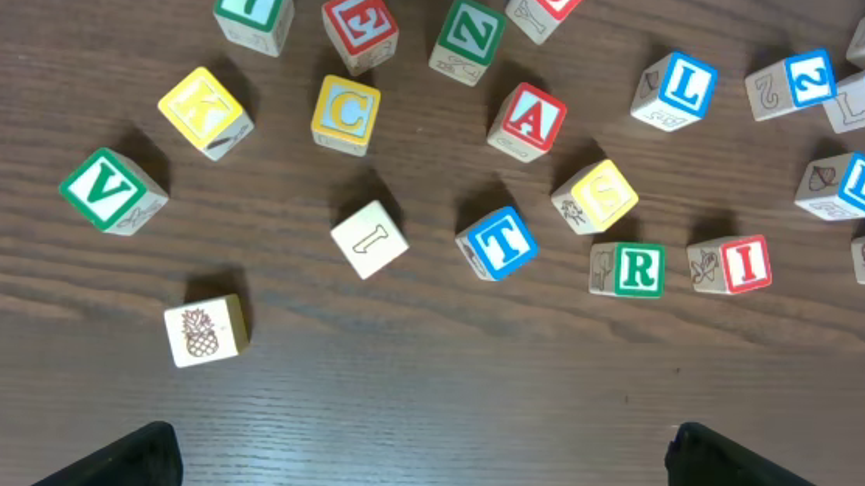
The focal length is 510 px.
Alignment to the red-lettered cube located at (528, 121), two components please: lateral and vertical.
right: 2.3 inches, up: 1.1 inches
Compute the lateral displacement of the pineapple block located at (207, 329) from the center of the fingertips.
left: 4.1 inches
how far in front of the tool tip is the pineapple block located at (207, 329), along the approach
approximately 5.5 inches
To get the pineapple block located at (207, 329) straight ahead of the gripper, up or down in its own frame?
down
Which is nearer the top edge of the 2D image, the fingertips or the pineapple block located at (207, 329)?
the pineapple block located at (207, 329)
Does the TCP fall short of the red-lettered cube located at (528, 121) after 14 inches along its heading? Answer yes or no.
no
